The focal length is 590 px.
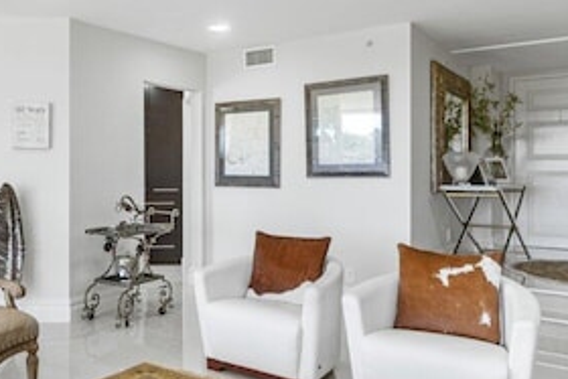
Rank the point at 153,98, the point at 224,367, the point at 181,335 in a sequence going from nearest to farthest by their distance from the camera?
the point at 224,367
the point at 181,335
the point at 153,98

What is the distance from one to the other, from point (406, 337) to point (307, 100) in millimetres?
3069

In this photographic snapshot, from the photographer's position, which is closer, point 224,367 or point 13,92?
point 224,367

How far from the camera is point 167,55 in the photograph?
554 centimetres

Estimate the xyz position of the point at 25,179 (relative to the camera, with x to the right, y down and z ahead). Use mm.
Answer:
(-2019, -74, 4306)

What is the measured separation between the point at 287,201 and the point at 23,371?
3088mm

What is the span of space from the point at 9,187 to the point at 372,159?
3024mm

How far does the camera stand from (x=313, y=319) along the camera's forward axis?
3.17m

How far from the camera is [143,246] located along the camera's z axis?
4.54 m

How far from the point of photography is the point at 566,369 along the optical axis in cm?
394

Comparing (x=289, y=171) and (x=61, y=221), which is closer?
(x=61, y=221)

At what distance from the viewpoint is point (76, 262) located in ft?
14.7

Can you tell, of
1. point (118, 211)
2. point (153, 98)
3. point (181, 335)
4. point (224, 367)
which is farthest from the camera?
point (153, 98)

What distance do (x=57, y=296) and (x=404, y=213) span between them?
2888 mm

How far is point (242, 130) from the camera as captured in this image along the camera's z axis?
5972 millimetres

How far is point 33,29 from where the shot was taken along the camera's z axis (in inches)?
169

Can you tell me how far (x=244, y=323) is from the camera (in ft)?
10.8

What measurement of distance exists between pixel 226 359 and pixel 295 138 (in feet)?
8.94

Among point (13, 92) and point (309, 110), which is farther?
point (309, 110)

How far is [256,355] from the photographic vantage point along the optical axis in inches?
129

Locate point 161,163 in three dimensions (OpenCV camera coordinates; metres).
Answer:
(-1.46, -0.31, 6.80)

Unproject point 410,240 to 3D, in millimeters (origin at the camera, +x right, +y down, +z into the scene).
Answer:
(973, 407, 5188)

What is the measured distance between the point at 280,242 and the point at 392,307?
2.73 feet
